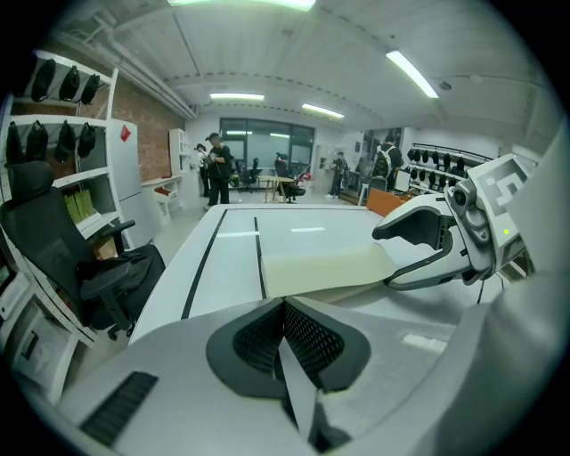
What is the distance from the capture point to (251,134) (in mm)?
3989

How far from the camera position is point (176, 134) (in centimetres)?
234.0

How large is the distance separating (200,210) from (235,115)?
138.96 inches

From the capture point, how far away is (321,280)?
13.4 cm

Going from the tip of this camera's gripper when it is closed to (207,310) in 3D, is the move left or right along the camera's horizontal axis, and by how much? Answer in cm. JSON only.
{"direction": "left", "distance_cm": 7.8}

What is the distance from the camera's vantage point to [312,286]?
0.428 feet

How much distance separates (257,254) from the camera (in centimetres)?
19.0

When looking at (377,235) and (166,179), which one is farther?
(166,179)

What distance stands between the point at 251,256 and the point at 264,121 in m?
5.287

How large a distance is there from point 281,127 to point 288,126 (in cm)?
22.8

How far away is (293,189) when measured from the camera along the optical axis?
257.8cm

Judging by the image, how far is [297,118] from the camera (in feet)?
12.985

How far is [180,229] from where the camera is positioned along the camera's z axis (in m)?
1.834

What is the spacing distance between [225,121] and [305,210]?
16.934 feet

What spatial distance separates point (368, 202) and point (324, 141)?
17.464 feet

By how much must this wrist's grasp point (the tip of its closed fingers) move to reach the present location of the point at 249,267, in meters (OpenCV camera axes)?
(-0.051, -0.005, 0.054)

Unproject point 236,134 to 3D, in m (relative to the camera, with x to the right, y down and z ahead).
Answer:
(-1.605, -3.207, 3.882)

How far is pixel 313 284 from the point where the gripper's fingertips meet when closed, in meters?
0.031

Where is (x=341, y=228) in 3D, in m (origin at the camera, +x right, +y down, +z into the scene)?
(0.133, -0.002, 0.297)

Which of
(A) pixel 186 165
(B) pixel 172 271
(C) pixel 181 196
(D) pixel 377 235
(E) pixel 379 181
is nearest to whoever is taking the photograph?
(B) pixel 172 271

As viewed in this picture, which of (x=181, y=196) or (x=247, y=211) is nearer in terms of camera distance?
(x=247, y=211)

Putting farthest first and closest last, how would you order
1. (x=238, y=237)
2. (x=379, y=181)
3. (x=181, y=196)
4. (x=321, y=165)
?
(x=321, y=165)
(x=181, y=196)
(x=379, y=181)
(x=238, y=237)

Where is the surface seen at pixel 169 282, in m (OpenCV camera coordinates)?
(-0.131, 0.062, 0.121)

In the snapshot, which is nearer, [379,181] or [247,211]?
[247,211]

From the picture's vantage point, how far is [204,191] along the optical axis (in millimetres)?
3456

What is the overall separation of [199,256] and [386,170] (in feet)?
8.631

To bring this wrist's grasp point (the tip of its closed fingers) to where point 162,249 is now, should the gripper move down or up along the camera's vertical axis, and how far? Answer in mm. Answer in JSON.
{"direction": "down", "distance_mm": 211}
